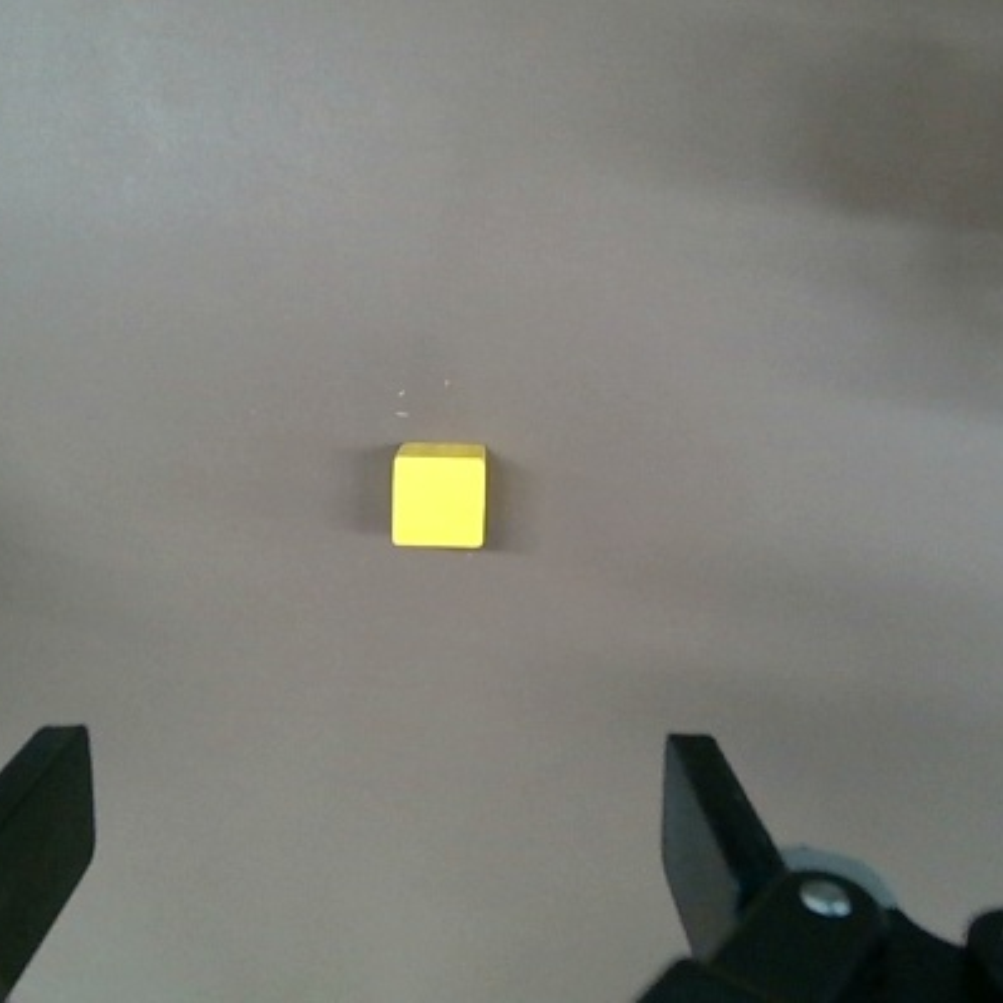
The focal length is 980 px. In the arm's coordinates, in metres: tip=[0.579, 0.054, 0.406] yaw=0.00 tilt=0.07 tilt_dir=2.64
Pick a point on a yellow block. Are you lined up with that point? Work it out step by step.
Yellow block: at (436, 473)
Spot straight below the gripper: (465, 457)
Gap right in the image ≈ -0.016 m
Gap up in the image ≈ -0.009 m
Image right, in the arm's axes = (cos(yaw), sin(yaw)) = (cos(0.00), sin(0.00)) = (1.000, 0.000)
Image up, in the arm's axes = (-sin(yaw), cos(yaw)) = (0.000, 1.000)
Move = gap right × image right + gap up × image up = -0.016 × (1.000, 0.000) + (-0.009) × (0.000, 1.000) = (-0.016, -0.009) m
Goal = tip + move = (0.579, 0.054) + (-0.016, -0.009) = (0.563, 0.045) m
Distance to move = √((-0.016)² + (-0.009)²) = 0.018 m
Lined up (within 0.02 m)? 0.018 < 0.02, so yes
